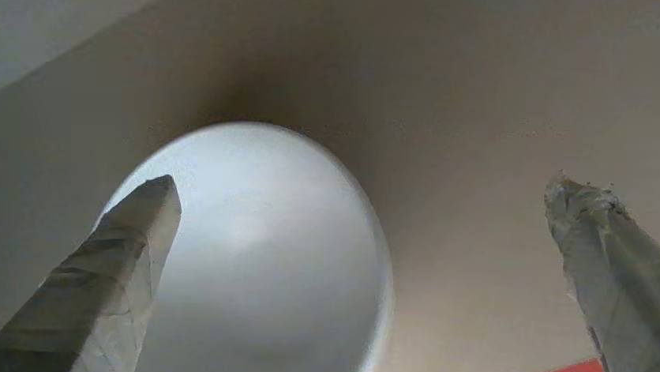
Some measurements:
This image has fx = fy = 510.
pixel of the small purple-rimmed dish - Can't see any small purple-rimmed dish.
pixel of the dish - 260,291
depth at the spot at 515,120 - 8.8 in.
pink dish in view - 0.
